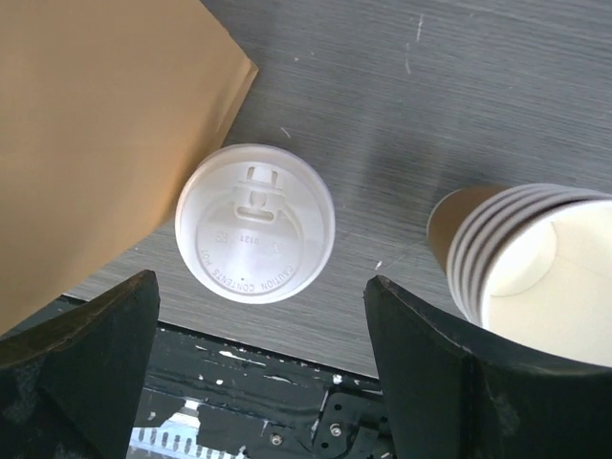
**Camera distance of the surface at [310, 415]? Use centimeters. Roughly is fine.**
36 cm.

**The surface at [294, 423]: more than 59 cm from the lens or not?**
No.

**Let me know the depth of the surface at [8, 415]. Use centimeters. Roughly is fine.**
6 cm.

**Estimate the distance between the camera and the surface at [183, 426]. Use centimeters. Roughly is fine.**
36 cm.

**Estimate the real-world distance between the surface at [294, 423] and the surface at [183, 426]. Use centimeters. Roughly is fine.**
10 cm.

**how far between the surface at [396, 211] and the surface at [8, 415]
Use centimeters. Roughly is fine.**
29 cm.

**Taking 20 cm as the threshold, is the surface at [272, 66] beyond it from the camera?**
Yes.

